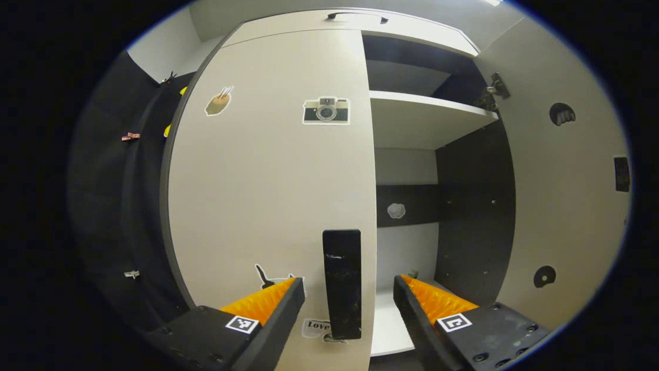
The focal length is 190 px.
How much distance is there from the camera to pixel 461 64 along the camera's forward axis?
0.770 feet

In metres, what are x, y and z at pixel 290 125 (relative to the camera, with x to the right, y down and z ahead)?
(-0.042, -0.072, 0.187)

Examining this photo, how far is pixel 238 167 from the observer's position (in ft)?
0.608

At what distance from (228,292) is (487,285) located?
1.442 feet

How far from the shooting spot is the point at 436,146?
1.397 feet

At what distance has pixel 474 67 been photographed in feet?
0.705

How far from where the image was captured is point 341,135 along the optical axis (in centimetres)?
18.3

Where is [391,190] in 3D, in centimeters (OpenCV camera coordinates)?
(15.8, 1.3, 46.5)

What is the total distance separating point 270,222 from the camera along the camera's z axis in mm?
178

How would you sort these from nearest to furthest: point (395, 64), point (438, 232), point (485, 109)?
point (485, 109)
point (395, 64)
point (438, 232)

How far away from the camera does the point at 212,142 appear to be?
0.190 meters

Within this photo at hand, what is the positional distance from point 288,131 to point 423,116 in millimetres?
210

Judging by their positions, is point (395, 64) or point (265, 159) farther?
point (395, 64)

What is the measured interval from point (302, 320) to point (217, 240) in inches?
5.61

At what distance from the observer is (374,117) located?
27.4 centimetres

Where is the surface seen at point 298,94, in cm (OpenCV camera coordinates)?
(-3.7, -11.7, 19.1)

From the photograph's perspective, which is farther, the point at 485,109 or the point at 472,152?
the point at 472,152

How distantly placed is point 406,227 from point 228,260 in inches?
16.72

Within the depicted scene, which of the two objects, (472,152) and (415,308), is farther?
(472,152)

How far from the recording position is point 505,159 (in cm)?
20.8

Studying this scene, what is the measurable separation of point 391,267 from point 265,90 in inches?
20.55

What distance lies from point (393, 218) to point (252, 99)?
42.8cm

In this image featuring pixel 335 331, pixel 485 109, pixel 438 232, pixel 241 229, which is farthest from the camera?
pixel 438 232
